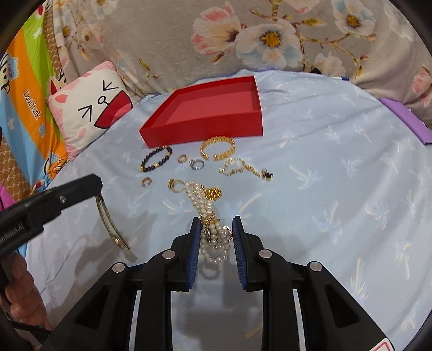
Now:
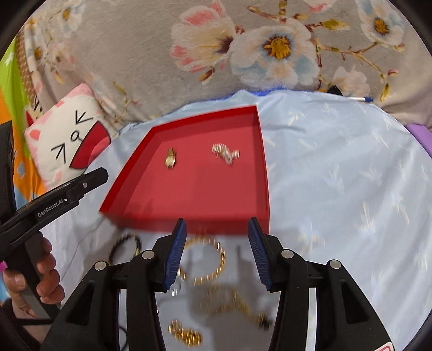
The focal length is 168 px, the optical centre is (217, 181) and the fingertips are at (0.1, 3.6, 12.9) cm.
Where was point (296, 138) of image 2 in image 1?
[282, 96]
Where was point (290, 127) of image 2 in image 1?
[278, 91]
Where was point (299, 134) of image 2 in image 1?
[284, 94]
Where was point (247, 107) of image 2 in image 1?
[247, 77]
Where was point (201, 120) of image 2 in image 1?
[212, 86]
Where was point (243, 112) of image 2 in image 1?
[244, 80]
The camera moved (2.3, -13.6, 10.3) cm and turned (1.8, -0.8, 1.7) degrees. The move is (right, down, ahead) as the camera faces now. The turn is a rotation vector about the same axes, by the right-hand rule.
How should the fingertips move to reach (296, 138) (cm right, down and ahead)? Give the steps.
Same point in image 1: (282, 96)
Lens distortion: too large to triangulate
Depth by eye ≈ 27.5 cm
Right of the camera ≈ 14.5 cm
Down from the camera ≈ -8.0 cm
From the fingertips = (right, down, depth) − fingertips = (14.5, -8.0, 27.5) − (0.1, 3.6, 12.9) = (14.4, -11.6, 14.6) cm
Would the fingertips close on that exact spot? no
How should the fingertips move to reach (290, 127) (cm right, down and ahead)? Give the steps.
Same point in image 1: (278, 91)
Lens distortion: too large to triangulate
Depth by eye ≈ 28.8 cm
Right of the camera ≈ 14.1 cm
Down from the camera ≈ -10.3 cm
From the fingertips = (right, down, depth) − fingertips = (14.1, -10.3, 28.8) − (0.1, 3.6, 12.9) = (14.0, -13.9, 15.9) cm
Would the fingertips close on that exact spot? no
